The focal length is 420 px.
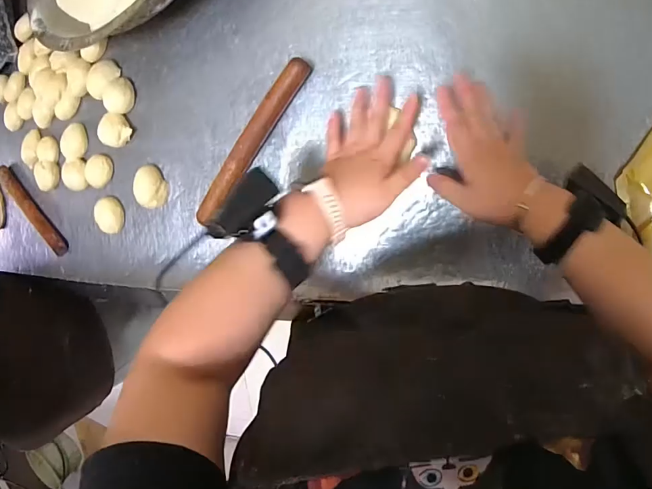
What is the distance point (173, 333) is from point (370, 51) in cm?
35.6

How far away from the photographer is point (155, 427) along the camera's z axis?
0.873 feet

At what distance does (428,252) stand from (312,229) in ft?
0.571

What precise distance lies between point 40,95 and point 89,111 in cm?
11.4

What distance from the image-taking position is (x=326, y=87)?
0.459m

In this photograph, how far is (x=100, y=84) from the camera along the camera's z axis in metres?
0.513

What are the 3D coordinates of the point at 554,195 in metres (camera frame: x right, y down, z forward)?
(0.199, -0.044, 0.327)

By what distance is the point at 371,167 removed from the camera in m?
0.385

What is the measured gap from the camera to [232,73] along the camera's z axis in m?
0.483

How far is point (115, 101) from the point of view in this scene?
51.3 centimetres

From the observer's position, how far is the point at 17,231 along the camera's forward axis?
67.5 cm

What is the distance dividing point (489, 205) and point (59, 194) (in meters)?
0.662

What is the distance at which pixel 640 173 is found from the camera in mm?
363

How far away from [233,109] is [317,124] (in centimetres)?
11.2

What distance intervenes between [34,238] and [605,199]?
0.887 meters

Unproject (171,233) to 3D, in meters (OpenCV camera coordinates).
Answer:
(-0.216, -0.015, 0.556)

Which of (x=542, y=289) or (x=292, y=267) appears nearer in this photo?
(x=292, y=267)

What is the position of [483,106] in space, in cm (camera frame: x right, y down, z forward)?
(15.9, -14.3, 39.2)

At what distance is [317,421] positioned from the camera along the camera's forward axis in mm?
208
